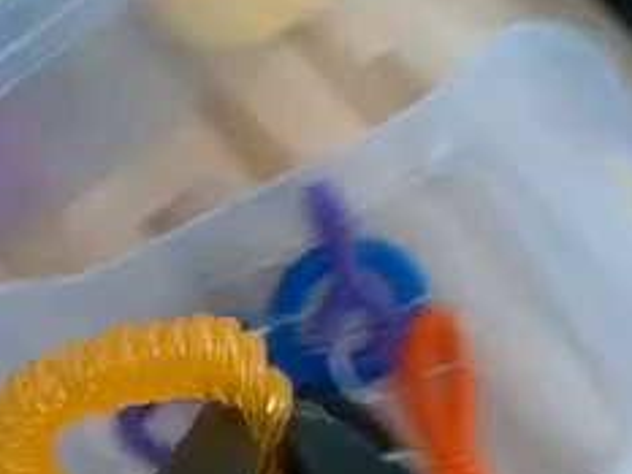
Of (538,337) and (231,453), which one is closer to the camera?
(231,453)

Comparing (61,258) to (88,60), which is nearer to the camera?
(88,60)

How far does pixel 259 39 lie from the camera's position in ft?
1.050

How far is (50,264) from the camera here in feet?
0.987

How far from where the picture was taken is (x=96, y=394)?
0.108 m

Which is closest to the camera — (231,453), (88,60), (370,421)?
(231,453)

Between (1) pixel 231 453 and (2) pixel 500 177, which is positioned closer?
(1) pixel 231 453

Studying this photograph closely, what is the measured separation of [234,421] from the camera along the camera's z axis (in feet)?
0.320

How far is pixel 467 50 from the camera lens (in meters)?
0.335

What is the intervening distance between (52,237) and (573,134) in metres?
0.173

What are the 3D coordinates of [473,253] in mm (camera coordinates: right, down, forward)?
(52, 6, 315)

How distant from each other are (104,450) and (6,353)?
7.1cm

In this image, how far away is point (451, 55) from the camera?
1.097 feet

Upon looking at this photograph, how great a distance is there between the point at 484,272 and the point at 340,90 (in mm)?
82

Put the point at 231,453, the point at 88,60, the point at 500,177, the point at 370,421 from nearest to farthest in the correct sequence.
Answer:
the point at 231,453 → the point at 88,60 → the point at 370,421 → the point at 500,177

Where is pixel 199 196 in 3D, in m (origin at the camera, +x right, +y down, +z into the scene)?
(-0.042, -0.014, 0.312)

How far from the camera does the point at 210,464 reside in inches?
3.31

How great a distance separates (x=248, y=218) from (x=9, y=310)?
0.104 metres

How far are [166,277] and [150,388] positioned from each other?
0.645ft

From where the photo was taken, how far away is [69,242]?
0.996ft

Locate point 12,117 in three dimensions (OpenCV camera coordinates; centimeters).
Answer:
(-7.6, -3.0, 21.4)

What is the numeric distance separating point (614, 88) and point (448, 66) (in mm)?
93

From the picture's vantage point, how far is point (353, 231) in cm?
30.9
